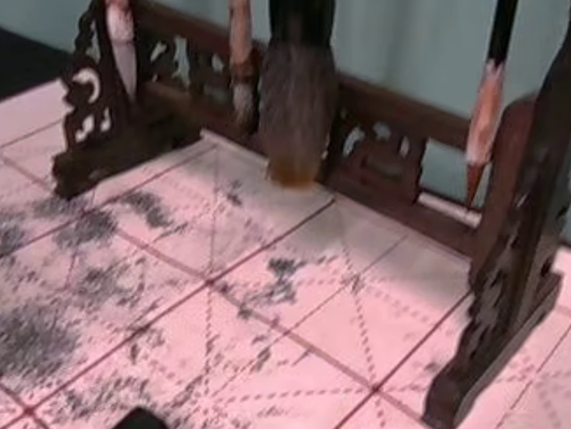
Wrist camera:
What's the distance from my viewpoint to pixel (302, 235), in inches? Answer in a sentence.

Along the camera's viewing axis, pixel (302, 235) is 14.6 inches out.

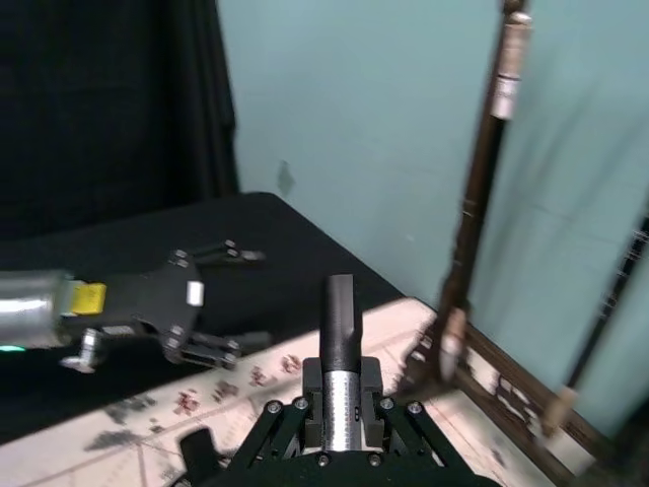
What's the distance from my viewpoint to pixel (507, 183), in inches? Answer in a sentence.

Along the camera's viewing axis, pixel (507, 183) is 14.0 inches out.

